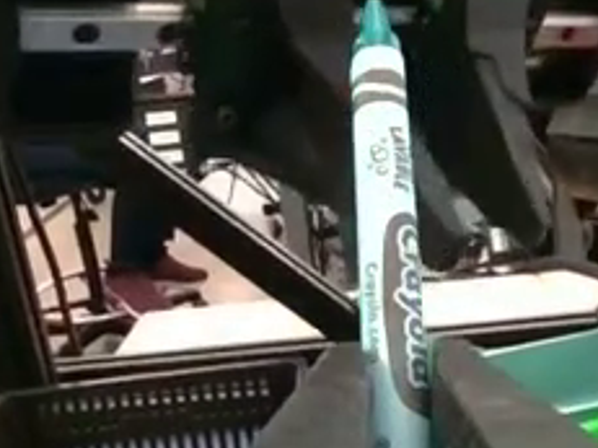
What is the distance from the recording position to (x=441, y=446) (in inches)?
3.61

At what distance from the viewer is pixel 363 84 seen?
13.3 cm

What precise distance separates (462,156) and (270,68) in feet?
0.168

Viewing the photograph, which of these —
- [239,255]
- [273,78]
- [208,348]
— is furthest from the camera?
[208,348]

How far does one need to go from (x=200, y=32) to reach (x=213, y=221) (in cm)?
24.7

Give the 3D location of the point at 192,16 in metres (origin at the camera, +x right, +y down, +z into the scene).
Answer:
(-0.025, -0.048, 0.199)

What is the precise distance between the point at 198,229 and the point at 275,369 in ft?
0.283

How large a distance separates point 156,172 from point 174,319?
0.701 feet

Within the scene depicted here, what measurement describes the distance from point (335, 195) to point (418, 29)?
0.198ft

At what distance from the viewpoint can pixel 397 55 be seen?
13.7cm

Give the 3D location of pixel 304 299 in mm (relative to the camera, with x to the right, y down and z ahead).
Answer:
(3, 39, 440)

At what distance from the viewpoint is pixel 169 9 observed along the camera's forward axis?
0.662 feet

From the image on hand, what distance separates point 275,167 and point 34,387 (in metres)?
0.299

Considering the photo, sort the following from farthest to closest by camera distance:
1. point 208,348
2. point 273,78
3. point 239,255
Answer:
point 208,348
point 239,255
point 273,78

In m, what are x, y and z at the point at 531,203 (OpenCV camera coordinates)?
(0.051, -0.004, 0.183)

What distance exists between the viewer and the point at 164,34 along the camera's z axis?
0.204 metres

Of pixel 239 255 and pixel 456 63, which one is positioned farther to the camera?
pixel 239 255

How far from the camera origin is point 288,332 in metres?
0.548

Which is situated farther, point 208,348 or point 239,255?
point 208,348

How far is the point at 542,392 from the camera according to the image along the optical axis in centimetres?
41.2

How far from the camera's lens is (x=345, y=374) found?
0.312ft

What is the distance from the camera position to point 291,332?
545 millimetres
